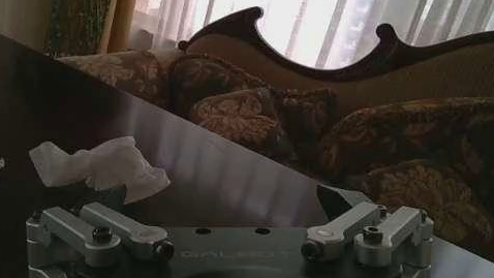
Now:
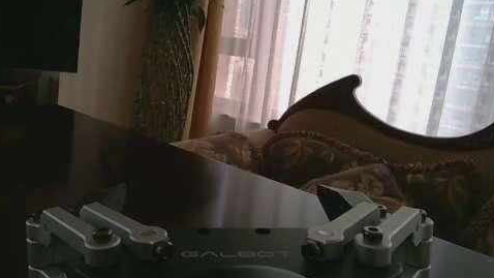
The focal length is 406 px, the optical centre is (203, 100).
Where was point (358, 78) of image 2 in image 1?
[260, 10]
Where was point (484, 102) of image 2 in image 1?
[364, 41]
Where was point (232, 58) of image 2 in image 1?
out of view
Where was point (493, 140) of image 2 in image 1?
[356, 74]
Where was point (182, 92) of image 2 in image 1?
[100, 5]
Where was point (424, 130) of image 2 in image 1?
[315, 60]
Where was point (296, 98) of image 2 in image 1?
[210, 20]
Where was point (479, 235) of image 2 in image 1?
[326, 148]
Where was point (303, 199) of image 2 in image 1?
[154, 115]
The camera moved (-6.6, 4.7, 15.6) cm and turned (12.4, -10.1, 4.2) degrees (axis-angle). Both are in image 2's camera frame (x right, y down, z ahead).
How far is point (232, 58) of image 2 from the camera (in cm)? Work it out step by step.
In image 1: out of view, so can't triangulate
Depth ≈ 271.2 cm
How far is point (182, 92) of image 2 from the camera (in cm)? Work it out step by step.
In image 1: (100, 5)
Lens distortion: small
Without the rotation = (100, 5) rotated by (-12.4, 10.1, -4.2) degrees = (172, 101)
Parallax in x = 172 − 182 = -10 px
Pixels from centre = 172 − 203 = -31 px
Depth = (focal length × move right − pixels from centre × move ahead) / parallax = (406 × (-6.6) − (-31) × 15.6) / (-10) = (-2679.6 − (-483.6)) / (-10) = -2196 / (-10) = 219.6 cm
